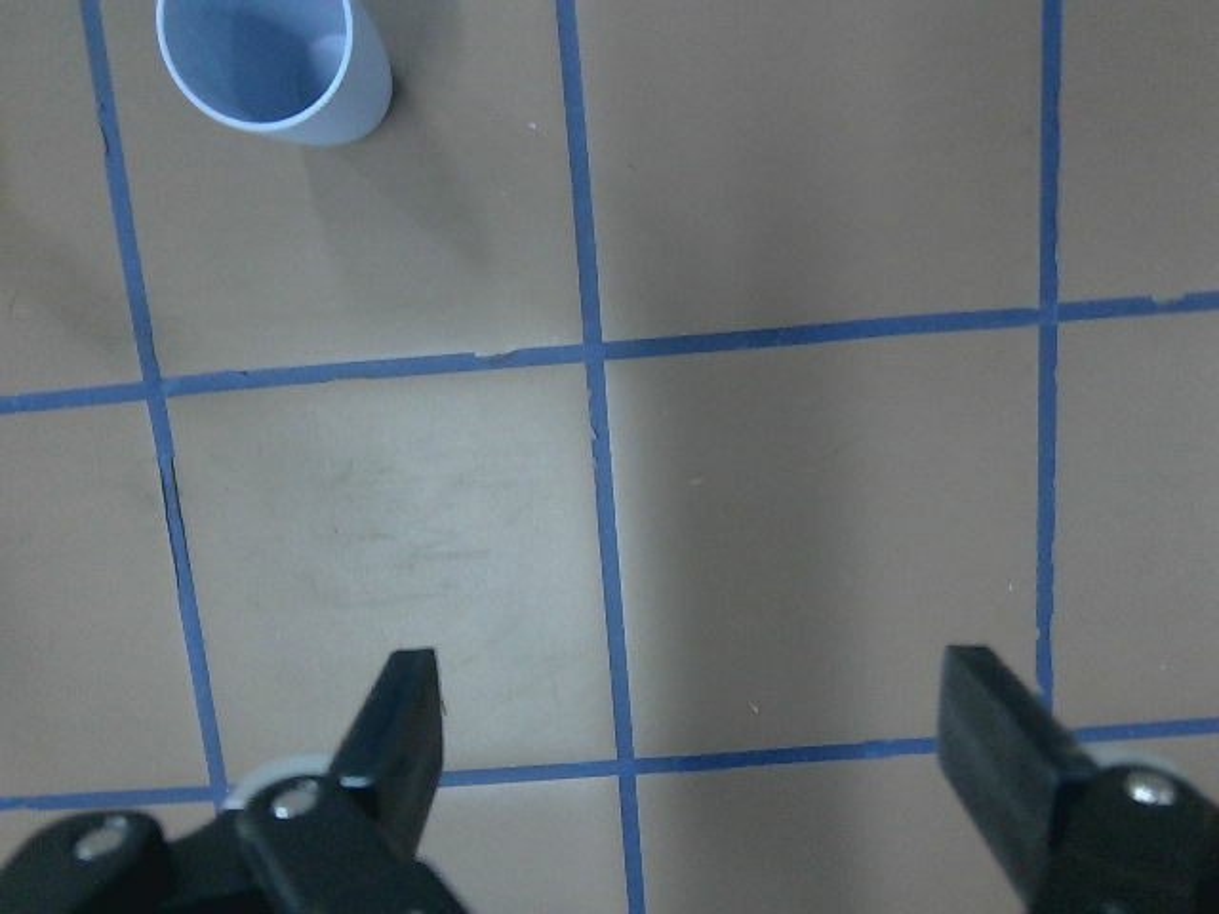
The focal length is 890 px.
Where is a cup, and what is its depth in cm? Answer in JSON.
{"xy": [294, 71], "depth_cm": 44.9}
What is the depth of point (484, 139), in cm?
45.6
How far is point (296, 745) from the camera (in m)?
0.519
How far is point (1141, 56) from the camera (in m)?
0.443
